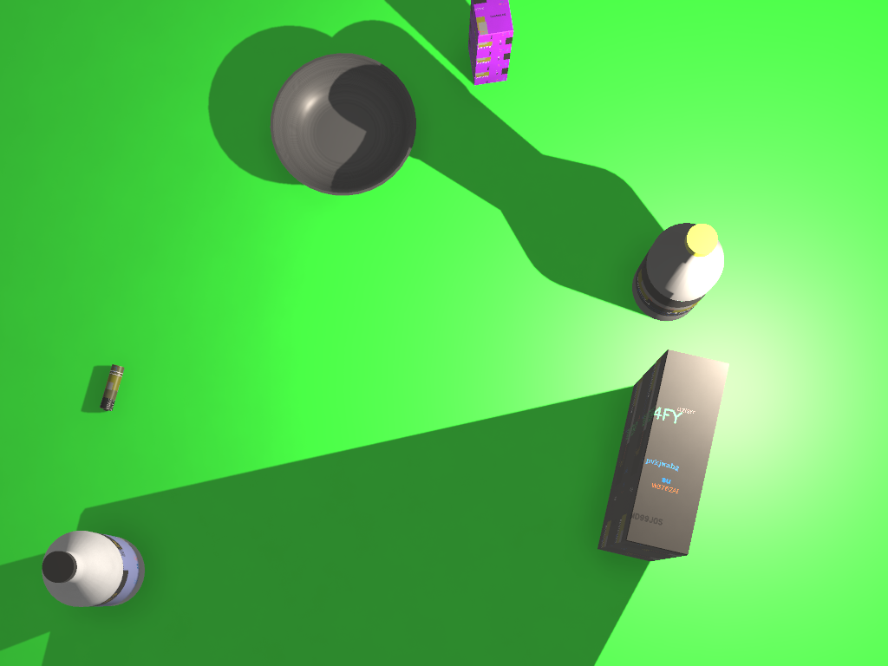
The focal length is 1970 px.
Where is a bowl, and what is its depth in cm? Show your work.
Position in the image: (342, 124)
Edge pixels: (270, 124), (415, 124)
Size in the image = 415 - 270 = 145 px
True size ≈ 16.1 cm
Distance = focal length · true size / size in the image = 1970 · 16.1 / 145 = 218.7 cm
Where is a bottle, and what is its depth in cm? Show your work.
Position in the image: (92, 570)
Edge pixels: (93, 532), (93, 606)
Size in the image = 606 - 532 = 74 px
True size ≈ 7.3 cm
Distance = focal length · true size / size in the image = 1970 · 7.3 / 74 = 194.3 cm
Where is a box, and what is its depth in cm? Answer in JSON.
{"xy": [490, 40], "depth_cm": 205.4}
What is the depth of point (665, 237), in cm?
200.0
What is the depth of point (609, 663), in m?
2.142
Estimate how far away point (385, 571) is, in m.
2.154
